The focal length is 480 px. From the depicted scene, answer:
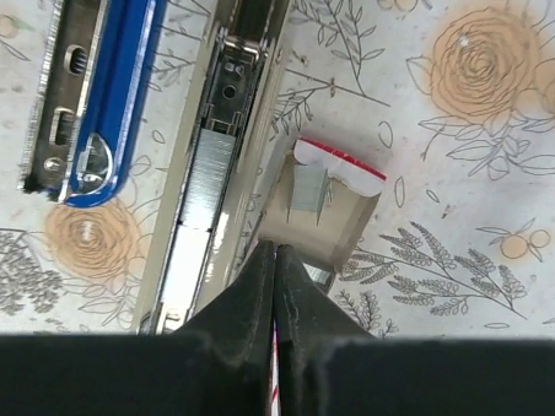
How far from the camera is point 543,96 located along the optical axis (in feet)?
0.595

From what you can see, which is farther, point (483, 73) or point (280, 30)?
point (483, 73)

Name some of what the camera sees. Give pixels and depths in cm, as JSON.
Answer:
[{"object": "staple box", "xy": [319, 204], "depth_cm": 19.4}, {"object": "blue stapler", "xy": [133, 30], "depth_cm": 16.6}, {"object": "open stapler", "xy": [262, 5], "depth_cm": 15.0}, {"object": "staple strip", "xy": [194, 201], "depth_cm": 17.1}]

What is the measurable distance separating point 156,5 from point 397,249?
134mm

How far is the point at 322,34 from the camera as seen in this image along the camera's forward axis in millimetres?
176

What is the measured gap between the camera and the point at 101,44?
15.5 centimetres

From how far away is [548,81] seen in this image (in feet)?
0.589

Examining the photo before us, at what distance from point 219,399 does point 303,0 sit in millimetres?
158

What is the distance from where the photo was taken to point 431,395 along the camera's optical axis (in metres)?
0.032

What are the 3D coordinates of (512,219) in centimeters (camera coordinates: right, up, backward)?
(9.8, -0.5, -19.8)

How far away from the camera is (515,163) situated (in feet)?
0.625

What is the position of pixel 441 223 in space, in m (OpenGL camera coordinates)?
(0.068, -0.007, -0.200)

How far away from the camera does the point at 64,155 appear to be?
0.162 m

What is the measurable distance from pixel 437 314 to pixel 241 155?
4.62 inches

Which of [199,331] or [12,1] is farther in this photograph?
[12,1]

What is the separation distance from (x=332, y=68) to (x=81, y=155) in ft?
0.317

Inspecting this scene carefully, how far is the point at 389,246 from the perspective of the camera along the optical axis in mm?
204

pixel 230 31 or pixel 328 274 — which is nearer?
pixel 230 31
